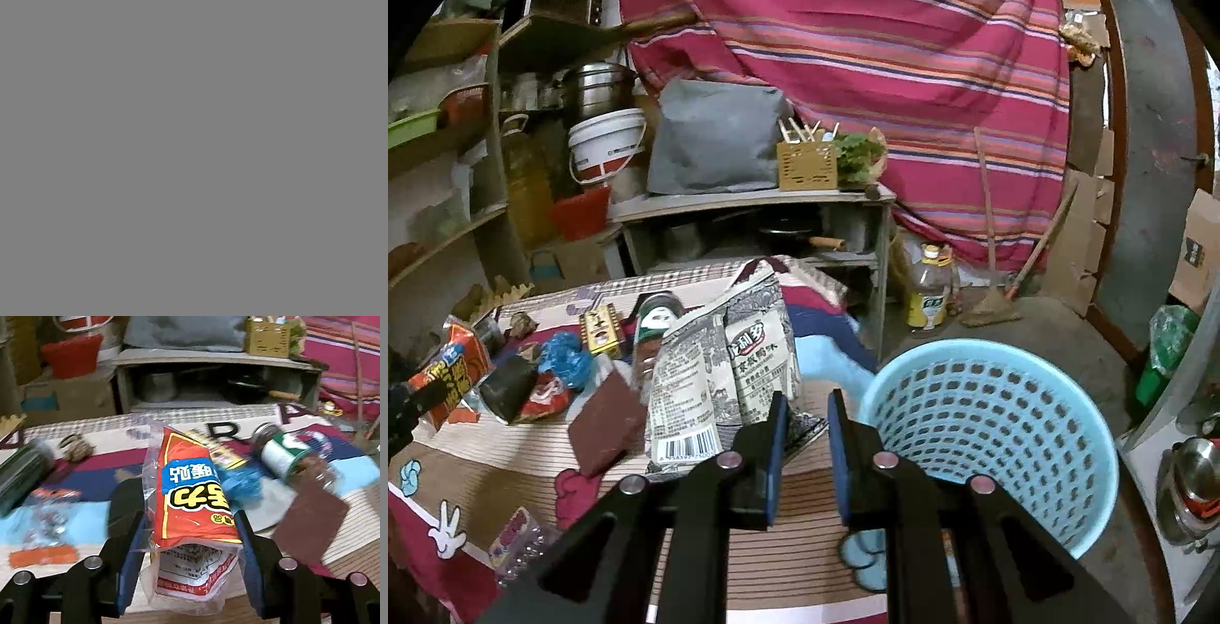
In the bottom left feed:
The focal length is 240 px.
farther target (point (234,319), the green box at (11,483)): Point (234,319).
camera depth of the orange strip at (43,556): 9 in.
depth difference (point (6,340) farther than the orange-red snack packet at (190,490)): 16 in.
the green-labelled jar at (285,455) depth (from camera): 12 in.
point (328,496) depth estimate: 9 in.
